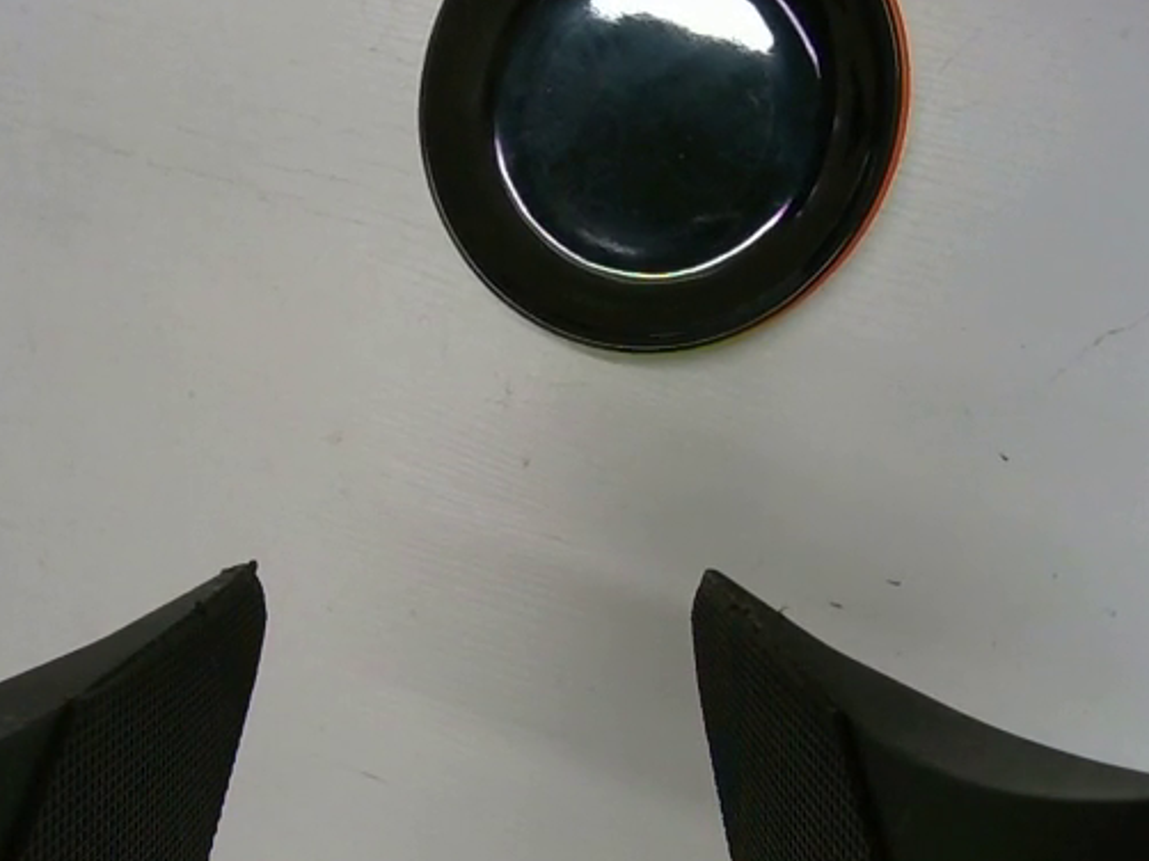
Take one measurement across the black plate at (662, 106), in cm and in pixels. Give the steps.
Physical span ≈ 15.1 cm
Edge pixels: (422, 137), (900, 137)
Span in the image = 900 - 422 = 478 px
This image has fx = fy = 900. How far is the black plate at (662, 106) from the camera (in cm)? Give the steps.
Depth = focal length × physical span / span in the image = 900 × 15.1 / 478 = 28.4 cm
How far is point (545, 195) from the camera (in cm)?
30.1
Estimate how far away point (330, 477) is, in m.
0.366
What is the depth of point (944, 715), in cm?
8.7
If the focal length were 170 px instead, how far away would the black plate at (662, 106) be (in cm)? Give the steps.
Depth = focal length × physical span / span in the image = 170 × 15.1 / 478 = 5.4 cm
